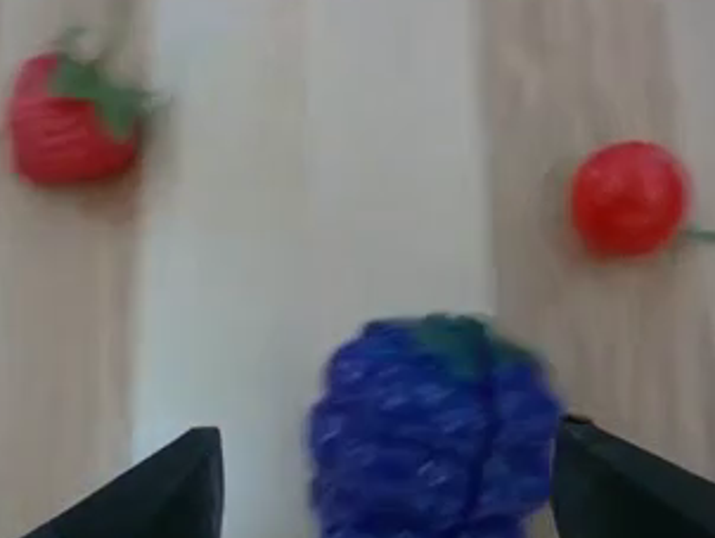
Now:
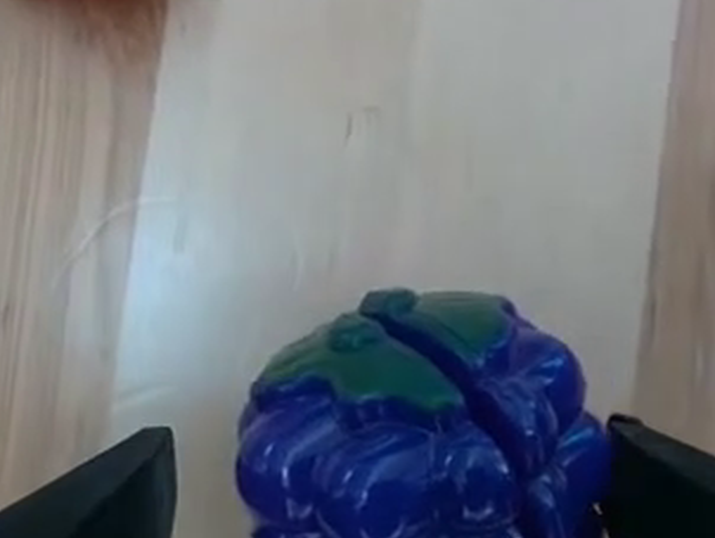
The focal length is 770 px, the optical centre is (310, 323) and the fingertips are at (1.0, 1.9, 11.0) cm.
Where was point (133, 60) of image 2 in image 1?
[125, 221]
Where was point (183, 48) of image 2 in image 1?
[159, 204]
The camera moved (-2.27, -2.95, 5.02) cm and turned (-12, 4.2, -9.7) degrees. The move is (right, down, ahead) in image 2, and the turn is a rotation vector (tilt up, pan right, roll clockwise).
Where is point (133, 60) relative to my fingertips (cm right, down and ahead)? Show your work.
Match in image 1: (125, 221)
Lens distortion: small
Without the rotation = (125, 221) rotated by (12, -4.2, 9.7) degrees = (88, 8)
Parallax in y = 8 - 60 = -52 px
Pixels from centre = 8 - 323 = -315 px
Depth = (focal length * move down - pixels from centre * move ahead) / parallax = (770 * (-2.95) - (-315) * 5.02) / (-52) = (-2271.5 - (-1581.3)) / (-52) = -690.2 / (-52) = 13.3 cm
Right of the camera = (x - centre x) * depth / focal length = (133 - 310) * 13.3 / 770 = -3.1 cm
Down from the camera = (y - centre y) * depth / focal length = (60 - 323) * 13.3 / 770 = -4.5 cm
Offset = (right, down, depth) - fingertips = (-3.1, -4.5, 13.3) - (1.0, 1.9, 11.0) = (-4.1, -6.4, 2.3) cm
If I closed now, would that point be between the fingertips? no
